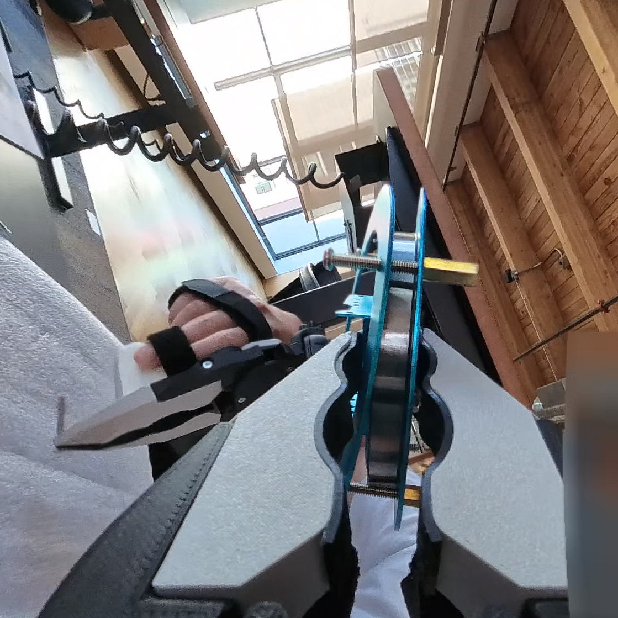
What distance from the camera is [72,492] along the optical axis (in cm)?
32.5

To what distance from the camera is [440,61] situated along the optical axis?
4666mm

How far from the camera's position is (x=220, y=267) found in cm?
498.5

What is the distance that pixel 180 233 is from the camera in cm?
397.1

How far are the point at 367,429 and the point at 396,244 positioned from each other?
5.4 centimetres

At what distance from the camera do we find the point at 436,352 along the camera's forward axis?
11.3 centimetres

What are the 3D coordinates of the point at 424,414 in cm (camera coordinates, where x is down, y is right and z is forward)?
(2.6, 2.8, 10.1)

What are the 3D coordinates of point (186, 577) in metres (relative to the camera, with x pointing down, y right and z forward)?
(0.040, -0.017, 0.065)

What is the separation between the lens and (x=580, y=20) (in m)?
3.039

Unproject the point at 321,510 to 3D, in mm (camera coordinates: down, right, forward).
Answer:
(34, 3, 72)

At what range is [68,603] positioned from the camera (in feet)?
0.211

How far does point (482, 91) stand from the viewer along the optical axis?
5.114 meters

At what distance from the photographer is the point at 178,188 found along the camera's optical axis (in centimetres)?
452.1
